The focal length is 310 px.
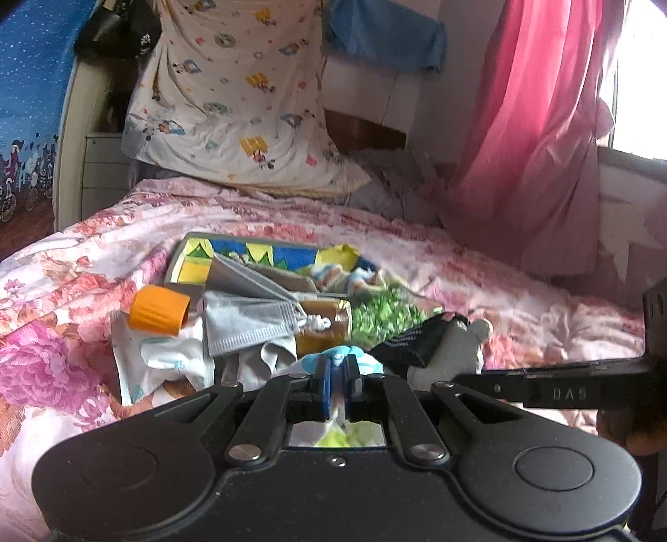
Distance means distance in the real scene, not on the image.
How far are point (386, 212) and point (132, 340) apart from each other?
1212mm

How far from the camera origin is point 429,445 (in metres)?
0.06

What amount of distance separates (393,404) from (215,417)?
48 mm

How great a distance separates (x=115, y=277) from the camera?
39.4 centimetres

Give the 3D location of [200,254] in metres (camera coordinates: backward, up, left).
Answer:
(-0.562, 0.063, 0.268)

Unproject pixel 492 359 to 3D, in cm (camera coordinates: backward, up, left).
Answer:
(-38.6, -9.9, -21.3)

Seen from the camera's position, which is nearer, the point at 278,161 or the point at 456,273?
the point at 456,273

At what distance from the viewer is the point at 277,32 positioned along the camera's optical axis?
143.7cm

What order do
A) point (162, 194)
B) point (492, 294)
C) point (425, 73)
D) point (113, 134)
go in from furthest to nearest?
point (425, 73), point (113, 134), point (162, 194), point (492, 294)

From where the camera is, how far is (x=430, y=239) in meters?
1.18

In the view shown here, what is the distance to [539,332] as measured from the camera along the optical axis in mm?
534

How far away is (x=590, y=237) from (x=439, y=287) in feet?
2.49

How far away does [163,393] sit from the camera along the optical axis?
223mm

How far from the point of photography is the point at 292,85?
1.39 m

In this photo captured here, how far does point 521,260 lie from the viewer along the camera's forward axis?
1.06 m

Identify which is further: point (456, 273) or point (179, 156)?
point (179, 156)

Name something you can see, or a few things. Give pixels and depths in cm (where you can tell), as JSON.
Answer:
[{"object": "grey face mask", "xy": [245, 325], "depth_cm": 25.1}, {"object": "brown packet", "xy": [325, 335]}, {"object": "orange cap", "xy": [159, 310], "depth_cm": 20.4}, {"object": "floral quilt", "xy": [62, 354]}, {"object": "colourful flat box", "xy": [258, 254]}, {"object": "pink curtain", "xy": [542, 146], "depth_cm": 94.7}]

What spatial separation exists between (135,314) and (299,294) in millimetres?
175
